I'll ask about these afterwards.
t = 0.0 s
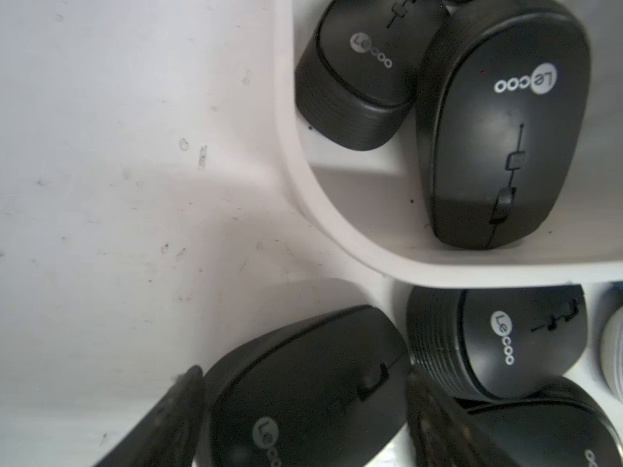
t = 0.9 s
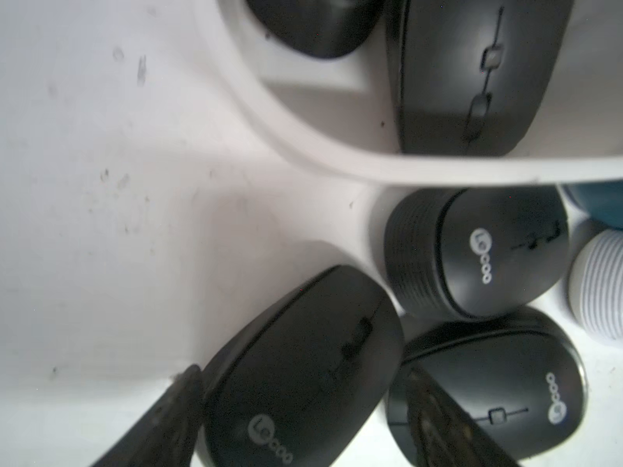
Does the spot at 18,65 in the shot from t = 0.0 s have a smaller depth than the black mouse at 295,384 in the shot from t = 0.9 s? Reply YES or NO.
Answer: NO
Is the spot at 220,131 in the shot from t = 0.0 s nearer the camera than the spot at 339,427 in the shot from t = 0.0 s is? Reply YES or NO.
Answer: NO
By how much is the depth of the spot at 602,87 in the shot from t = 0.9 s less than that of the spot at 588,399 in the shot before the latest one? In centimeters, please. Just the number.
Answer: 2.7
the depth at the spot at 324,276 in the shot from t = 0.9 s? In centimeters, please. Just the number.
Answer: 10.9
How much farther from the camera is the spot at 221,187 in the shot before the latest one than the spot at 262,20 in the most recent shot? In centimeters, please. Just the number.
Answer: 2.6
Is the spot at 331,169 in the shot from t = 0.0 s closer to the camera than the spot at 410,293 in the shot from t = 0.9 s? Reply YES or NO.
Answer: NO
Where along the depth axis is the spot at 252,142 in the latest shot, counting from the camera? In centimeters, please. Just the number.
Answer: 11.8
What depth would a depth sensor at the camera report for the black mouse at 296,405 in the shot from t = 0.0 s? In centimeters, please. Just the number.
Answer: 9.9
